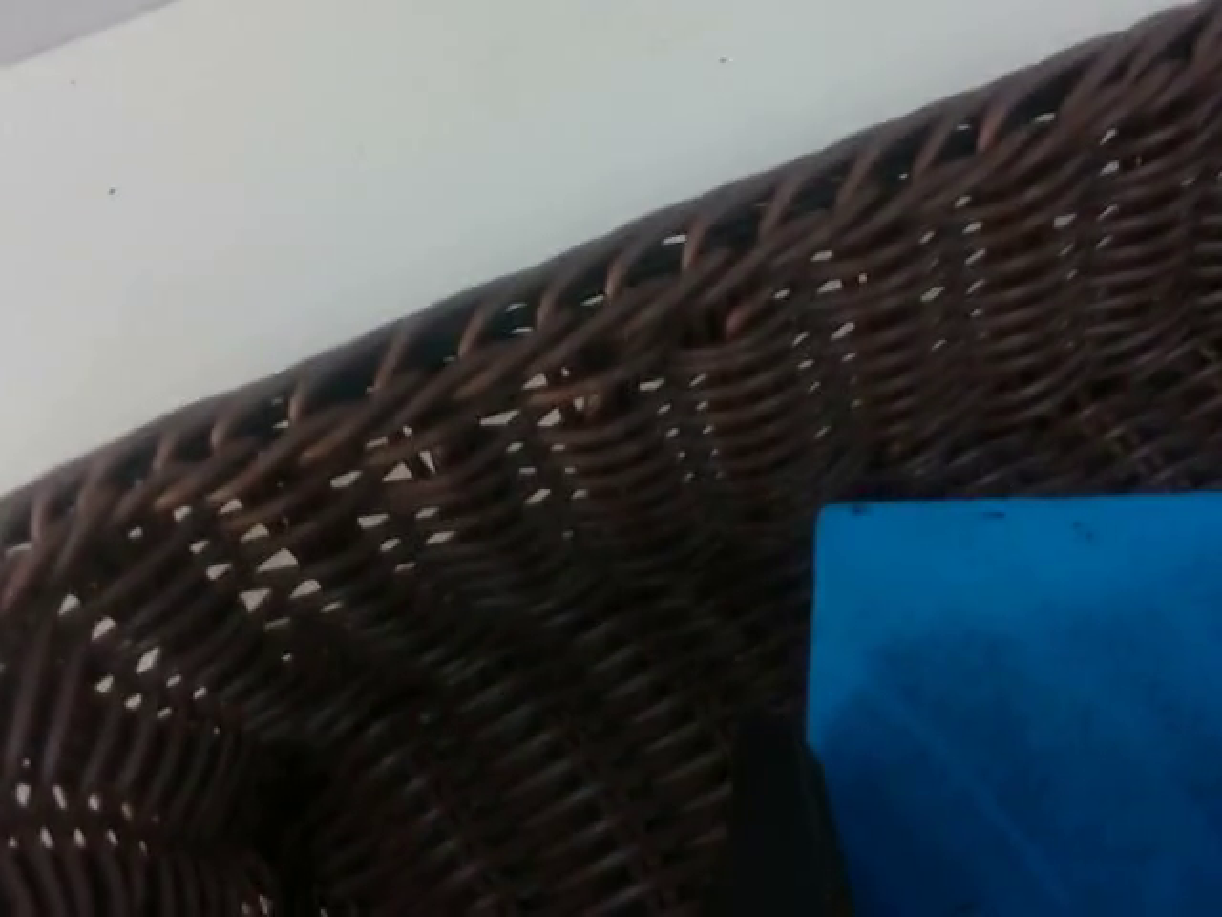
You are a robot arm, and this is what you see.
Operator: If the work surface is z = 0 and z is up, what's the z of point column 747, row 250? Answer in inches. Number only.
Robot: 3
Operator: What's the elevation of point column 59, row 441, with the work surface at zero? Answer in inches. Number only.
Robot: 0
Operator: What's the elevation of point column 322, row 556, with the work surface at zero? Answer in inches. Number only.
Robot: 2
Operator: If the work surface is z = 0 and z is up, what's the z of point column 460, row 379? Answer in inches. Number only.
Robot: 3
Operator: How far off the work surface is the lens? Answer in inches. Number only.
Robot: 8
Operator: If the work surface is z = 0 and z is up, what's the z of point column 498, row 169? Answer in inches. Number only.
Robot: 0
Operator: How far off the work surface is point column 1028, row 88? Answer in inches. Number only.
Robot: 3
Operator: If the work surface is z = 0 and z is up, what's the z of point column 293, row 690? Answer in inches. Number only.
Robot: 1
